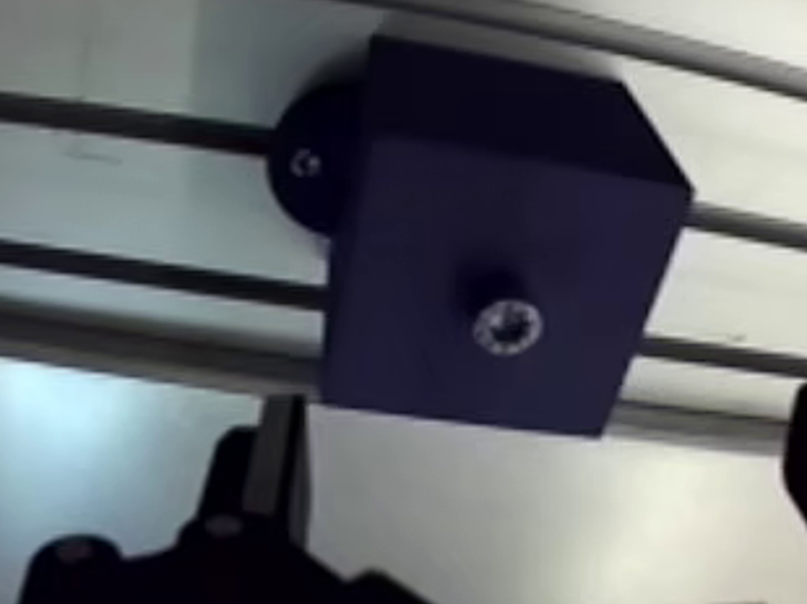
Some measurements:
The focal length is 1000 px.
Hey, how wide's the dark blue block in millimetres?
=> 75
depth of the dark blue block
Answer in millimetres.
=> 218
